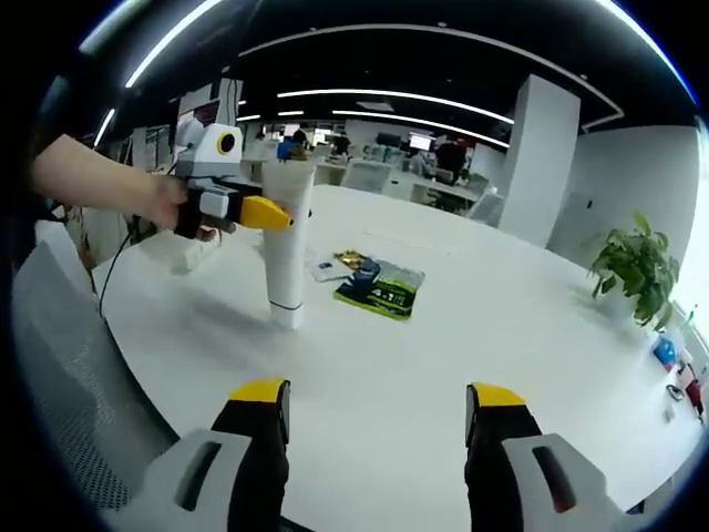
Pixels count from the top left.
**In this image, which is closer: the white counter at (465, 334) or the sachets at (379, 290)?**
the white counter

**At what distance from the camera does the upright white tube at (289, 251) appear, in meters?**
0.219 meters

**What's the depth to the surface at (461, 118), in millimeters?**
4447 millimeters

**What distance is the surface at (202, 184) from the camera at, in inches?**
7.4 inches

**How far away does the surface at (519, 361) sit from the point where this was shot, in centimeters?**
26.9 centimeters

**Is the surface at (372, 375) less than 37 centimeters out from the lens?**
yes

